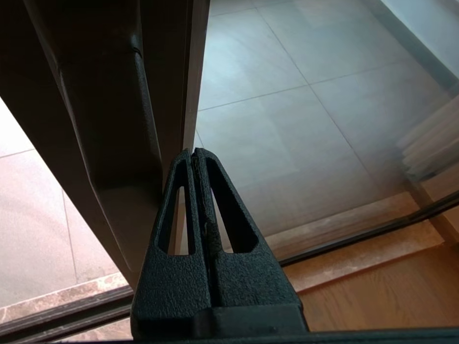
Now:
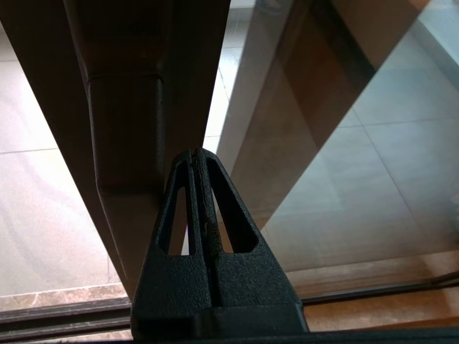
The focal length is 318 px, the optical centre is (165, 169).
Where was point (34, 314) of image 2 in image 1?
[4, 329]
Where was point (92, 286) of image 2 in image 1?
[62, 290]
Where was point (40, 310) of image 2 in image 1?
[11, 324]
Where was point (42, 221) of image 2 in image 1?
[0, 233]
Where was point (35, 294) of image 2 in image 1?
[4, 308]
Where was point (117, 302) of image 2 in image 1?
[89, 301]
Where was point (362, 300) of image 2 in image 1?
[324, 255]
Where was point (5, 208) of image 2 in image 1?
out of view
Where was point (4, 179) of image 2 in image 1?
out of view
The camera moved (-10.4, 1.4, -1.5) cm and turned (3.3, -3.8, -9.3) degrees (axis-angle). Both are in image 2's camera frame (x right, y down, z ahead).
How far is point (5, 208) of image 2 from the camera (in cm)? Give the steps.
Match in image 1: out of view, so can't triangulate
Depth by eye ≈ 126.7 cm
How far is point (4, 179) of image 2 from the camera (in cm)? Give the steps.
Match in image 1: out of view, so can't triangulate
Depth by eye ≈ 133.1 cm
